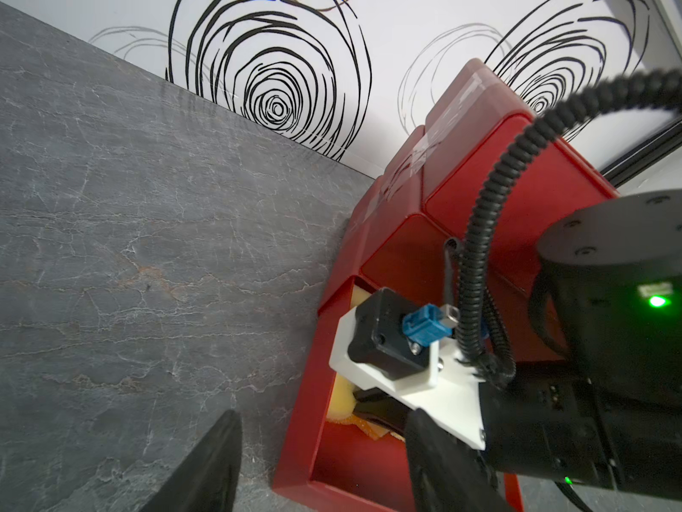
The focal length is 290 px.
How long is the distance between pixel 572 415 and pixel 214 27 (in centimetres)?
51.7

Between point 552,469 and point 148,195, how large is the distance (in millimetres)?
346

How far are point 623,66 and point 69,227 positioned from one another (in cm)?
85.9

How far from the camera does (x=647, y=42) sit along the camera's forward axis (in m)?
0.53

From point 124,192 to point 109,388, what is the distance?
16.3 centimetres

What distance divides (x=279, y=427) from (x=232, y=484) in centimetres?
14.8

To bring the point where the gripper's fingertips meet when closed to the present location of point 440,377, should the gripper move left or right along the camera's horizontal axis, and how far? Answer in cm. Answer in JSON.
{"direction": "right", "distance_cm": 6.1}

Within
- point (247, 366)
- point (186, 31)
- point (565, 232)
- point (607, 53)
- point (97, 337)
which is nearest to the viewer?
point (565, 232)

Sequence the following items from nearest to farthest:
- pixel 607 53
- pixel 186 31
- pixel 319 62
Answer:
pixel 186 31
pixel 319 62
pixel 607 53

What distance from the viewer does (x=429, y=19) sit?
44.0cm

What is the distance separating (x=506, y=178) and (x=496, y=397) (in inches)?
4.68

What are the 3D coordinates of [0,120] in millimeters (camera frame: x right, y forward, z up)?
(-284, 221, 106)

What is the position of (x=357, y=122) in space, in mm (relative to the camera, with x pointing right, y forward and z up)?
(28, 530, 228)

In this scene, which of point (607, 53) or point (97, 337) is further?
point (607, 53)

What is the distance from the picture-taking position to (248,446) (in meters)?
0.20

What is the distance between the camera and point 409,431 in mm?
91

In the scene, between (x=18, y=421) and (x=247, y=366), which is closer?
(x=18, y=421)

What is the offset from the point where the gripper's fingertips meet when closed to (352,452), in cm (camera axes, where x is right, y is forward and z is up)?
(1.5, 14.1, -10.0)

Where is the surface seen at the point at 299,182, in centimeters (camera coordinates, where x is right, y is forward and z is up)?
(-6.2, 41.3, 9.9)

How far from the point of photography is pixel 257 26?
0.39 meters

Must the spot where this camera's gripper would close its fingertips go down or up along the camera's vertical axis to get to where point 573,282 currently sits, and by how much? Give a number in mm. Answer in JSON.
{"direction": "up", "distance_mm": 41}

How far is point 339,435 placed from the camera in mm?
238

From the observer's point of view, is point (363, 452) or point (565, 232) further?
point (363, 452)

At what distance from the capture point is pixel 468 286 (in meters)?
0.12

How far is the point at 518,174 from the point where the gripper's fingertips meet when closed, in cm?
10.5

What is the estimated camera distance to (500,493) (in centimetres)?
18.7

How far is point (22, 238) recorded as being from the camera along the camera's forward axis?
18.6 centimetres
